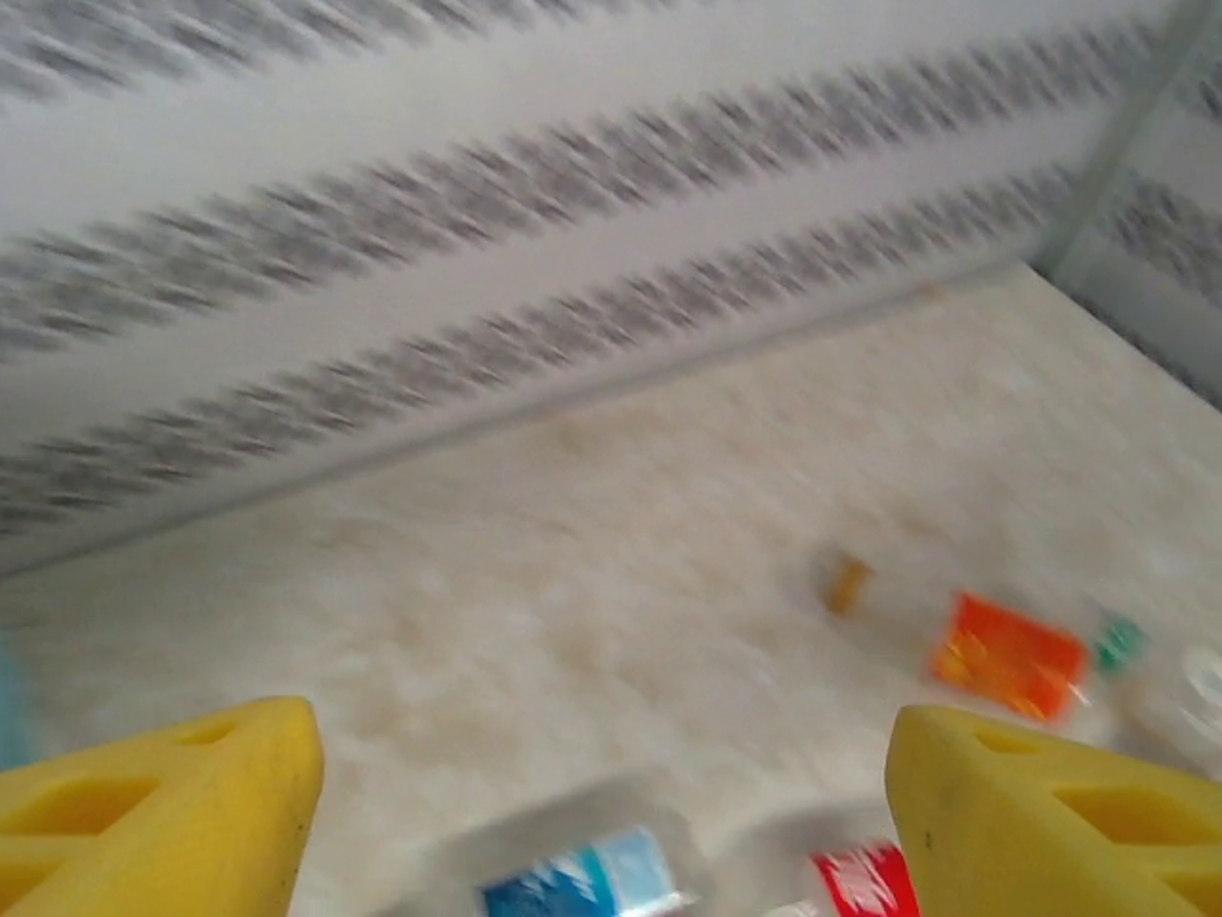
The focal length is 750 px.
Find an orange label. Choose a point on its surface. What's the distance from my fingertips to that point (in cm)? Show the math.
Where the fingertips would meet: at (604, 739), depth ~ 9.4 cm
Orange label: at (1024, 663), depth ~ 44.5 cm
Ahead = object depth - fingertip depth = 44.5 - 9.4 = 35.1 cm
Right of the fingertips ~ 25.4 cm
Down from the fingertips ~ 8.5 cm
Distance = sqrt(ahead**2 + right**2 + down**2) = sqrt(35.1**2 + 25.4**2 + 8.5**2) = 44.2 cm
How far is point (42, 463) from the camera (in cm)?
48.1
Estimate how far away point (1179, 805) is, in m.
0.068
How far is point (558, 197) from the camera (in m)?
0.514
